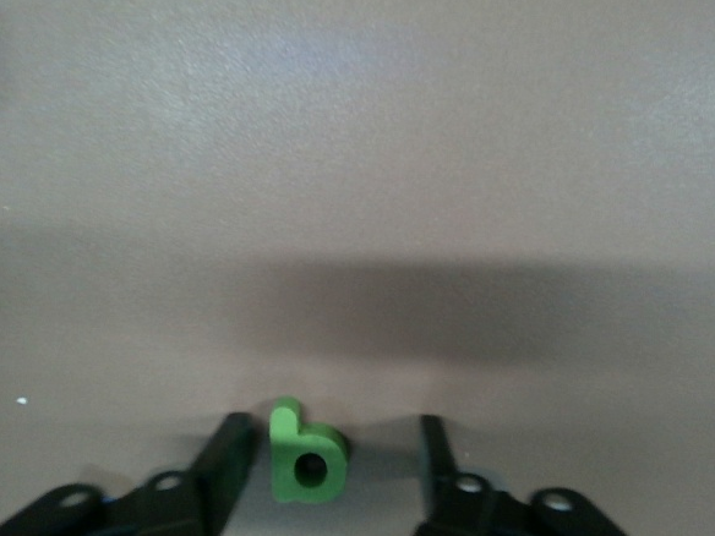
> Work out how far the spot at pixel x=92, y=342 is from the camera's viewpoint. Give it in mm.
151
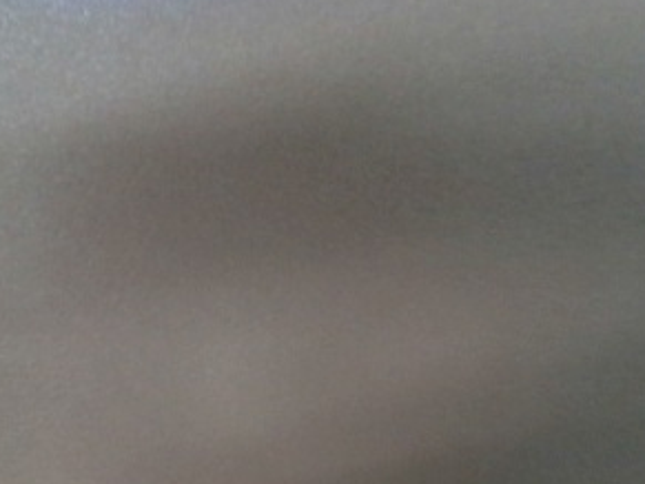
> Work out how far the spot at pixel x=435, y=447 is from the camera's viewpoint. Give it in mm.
150
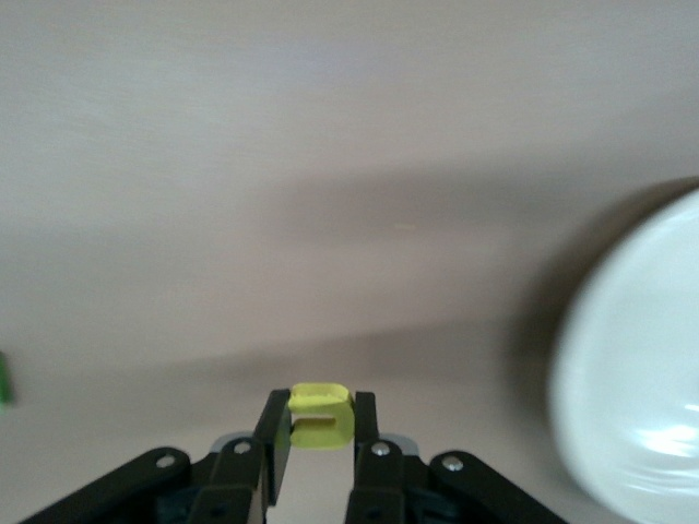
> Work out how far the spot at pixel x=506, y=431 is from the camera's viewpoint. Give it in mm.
235
